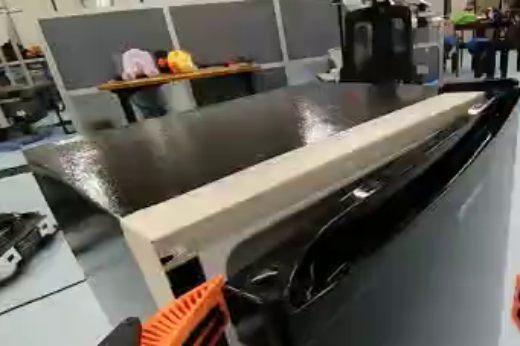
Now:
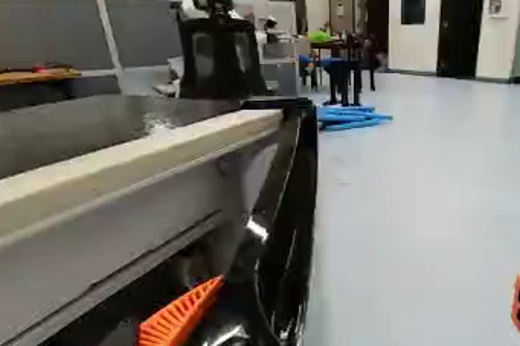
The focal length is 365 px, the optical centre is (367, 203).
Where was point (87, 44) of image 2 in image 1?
[264, 40]
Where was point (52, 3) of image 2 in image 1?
[240, 6]
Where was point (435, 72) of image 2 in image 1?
out of view
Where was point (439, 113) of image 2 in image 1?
out of view
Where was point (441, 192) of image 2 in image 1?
out of view
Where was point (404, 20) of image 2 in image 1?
out of view
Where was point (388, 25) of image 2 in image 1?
out of view
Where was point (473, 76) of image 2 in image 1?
out of view
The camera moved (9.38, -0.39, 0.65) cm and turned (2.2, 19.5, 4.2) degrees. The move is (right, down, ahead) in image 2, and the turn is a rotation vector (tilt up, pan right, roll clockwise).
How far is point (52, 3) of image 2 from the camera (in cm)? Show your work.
In image 1: (240, 6)
Lens distortion: too large to triangulate
Depth by eye ≈ 236.6 cm
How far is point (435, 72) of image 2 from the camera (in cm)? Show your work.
In image 1: out of view, so can't triangulate
Depth by eye ≈ 738.1 cm
